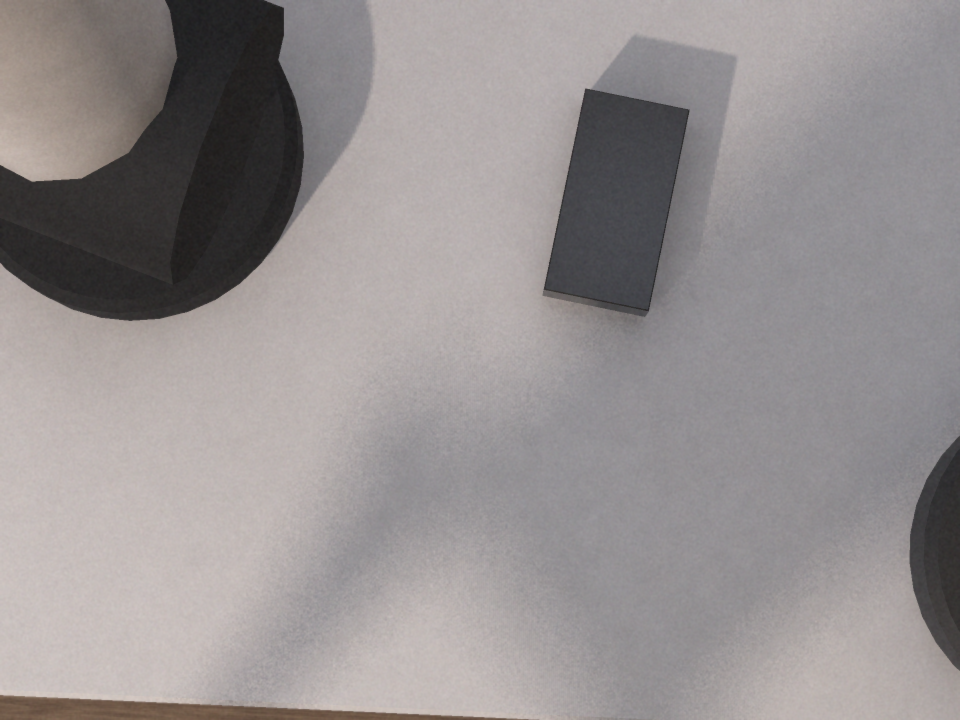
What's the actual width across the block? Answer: roughly 3.6 centimeters
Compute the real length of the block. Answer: Best guess, 7.3 centimeters.
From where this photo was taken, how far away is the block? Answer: The camera is 81.9 centimeters from the block.
